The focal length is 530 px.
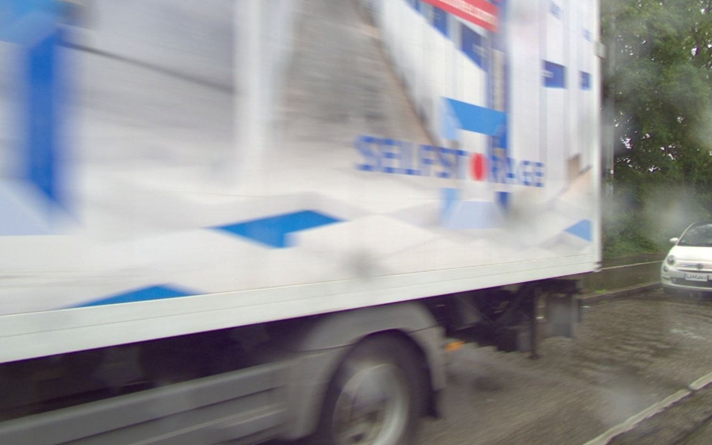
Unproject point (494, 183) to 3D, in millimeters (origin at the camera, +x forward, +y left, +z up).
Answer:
(3627, -944, 257)

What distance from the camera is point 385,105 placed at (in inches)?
115

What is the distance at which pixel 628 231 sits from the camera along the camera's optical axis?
66.7 ft

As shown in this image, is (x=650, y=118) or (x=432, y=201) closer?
(x=432, y=201)

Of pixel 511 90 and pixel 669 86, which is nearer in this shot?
pixel 511 90

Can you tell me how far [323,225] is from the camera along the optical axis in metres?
2.64

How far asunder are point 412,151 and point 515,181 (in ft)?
3.53

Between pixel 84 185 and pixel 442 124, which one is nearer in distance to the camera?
pixel 84 185

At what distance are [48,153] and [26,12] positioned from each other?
0.45 meters

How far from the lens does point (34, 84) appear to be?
178 cm

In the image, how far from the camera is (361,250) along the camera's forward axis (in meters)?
2.79

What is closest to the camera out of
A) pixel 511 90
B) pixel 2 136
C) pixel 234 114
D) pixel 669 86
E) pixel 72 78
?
pixel 2 136

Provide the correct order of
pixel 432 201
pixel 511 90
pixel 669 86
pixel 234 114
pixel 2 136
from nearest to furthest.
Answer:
pixel 2 136, pixel 234 114, pixel 432 201, pixel 511 90, pixel 669 86

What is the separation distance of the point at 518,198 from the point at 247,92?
7.45ft

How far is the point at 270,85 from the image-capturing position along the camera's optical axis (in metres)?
2.42

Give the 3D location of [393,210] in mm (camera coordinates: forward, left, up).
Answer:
(2966, -212, 65)

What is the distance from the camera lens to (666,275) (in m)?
10.4

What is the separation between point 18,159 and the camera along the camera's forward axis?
68.9 inches

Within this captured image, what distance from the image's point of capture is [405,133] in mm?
3041

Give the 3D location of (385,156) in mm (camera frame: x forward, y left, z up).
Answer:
(2936, -166, 353)

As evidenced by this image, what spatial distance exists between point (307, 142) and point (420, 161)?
0.83m

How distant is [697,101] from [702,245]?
1032 centimetres

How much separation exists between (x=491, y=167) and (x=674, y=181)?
90.0 ft
